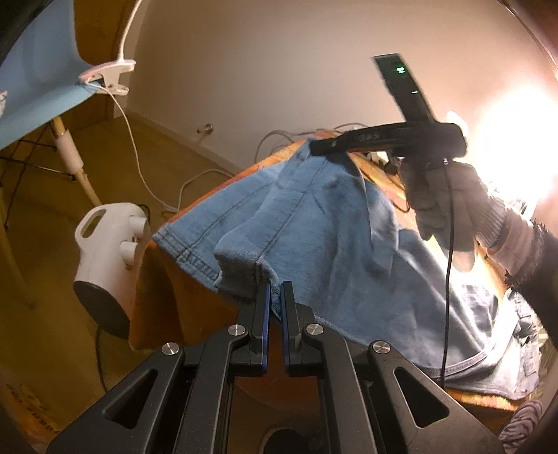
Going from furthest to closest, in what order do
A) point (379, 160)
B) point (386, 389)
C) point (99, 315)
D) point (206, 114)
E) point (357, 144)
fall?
point (206, 114)
point (379, 160)
point (99, 315)
point (357, 144)
point (386, 389)

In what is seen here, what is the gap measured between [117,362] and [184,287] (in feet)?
1.19

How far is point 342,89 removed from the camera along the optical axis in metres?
0.54

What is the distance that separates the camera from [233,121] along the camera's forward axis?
0.76m

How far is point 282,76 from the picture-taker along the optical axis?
588 millimetres

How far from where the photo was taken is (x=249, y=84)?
0.65m

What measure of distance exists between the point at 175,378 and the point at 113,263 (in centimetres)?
27.3

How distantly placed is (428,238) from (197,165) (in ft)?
2.83

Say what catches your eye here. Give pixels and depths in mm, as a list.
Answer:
- white appliance (108, 255): 238 mm

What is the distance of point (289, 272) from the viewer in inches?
5.41

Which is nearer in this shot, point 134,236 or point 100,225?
point 100,225

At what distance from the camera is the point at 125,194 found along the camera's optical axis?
0.61 metres

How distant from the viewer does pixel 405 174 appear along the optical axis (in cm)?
18.2

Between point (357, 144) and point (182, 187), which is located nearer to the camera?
point (357, 144)

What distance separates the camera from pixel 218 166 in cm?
87.4

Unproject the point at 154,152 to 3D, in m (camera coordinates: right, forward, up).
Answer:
(-0.544, 0.807, 0.354)

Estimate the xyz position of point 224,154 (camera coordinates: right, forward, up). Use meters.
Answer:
(-0.218, 0.859, 0.326)

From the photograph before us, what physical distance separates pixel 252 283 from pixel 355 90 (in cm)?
66.0
